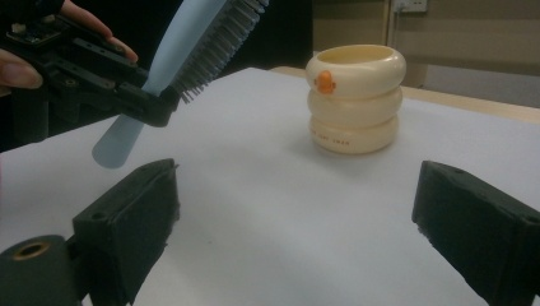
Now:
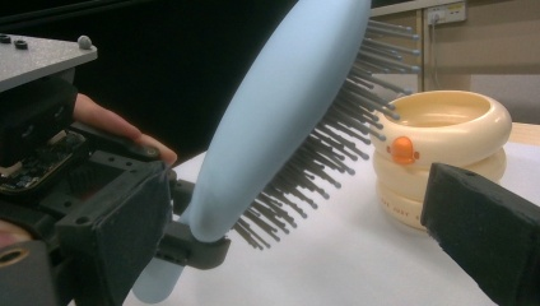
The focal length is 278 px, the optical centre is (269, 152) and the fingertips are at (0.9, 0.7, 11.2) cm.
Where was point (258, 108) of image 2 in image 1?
out of view
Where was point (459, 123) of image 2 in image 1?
[368, 61]
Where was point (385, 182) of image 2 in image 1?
[315, 115]
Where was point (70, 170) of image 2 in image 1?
[58, 45]
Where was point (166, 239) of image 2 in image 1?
[128, 94]
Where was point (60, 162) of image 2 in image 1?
[53, 35]
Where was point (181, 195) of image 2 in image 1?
[141, 77]
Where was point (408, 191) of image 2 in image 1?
[328, 119]
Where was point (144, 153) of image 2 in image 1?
[113, 48]
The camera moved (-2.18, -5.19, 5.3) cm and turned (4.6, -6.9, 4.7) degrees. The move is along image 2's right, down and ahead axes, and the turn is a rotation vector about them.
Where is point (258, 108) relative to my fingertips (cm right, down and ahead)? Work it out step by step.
Match in image 1: out of view, so can't triangulate
Depth ~ 8.3 cm
Right of the camera = (x - centre x) * depth / focal length = (258 - 269) * 8.3 / 278 = -0.3 cm
Down from the camera = (y - centre y) * depth / focal length = (108 - 152) * 8.3 / 278 = -1.3 cm
From the fingertips = (right, down, depth) - fingertips = (-0.3, -1.3, 8.3) - (0.9, 0.7, 11.2) = (-1.2, -2.0, -2.9) cm
Would closing now pinch that exact spot? no
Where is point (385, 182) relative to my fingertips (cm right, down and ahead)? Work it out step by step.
Match in image 1: (315, 115)
Lens distortion: small
With the camera's turn undone = (315, 115) rotated by (-4.6, 6.9, -4.7) degrees = (347, 132)
Parallax in y = 132 - 182 = -50 px
Pixels from centre = 132 - 152 = -20 px
Depth = (focal length * move down - pixels from centre * move ahead) / parallax = (278 * (-5.19) - (-20) * 5.3) / (-50) = (-1442.82 - (-106)) / (-50) = -1336.82 / (-50) = 26.7 cm
Right of the camera = (x - centre x) * depth / focal length = (385 - 269) * 26.7 / 278 = 11.1 cm
Down from the camera = (y - centre y) * depth / focal length = (182 - 152) * 26.7 / 278 = 2.9 cm
From the fingertips = (right, down, depth) - fingertips = (11.1, 2.9, 26.7) - (0.9, 0.7, 11.2) = (10.2, 2.2, 15.5) cm
Would closing now pinch that exact spot? no
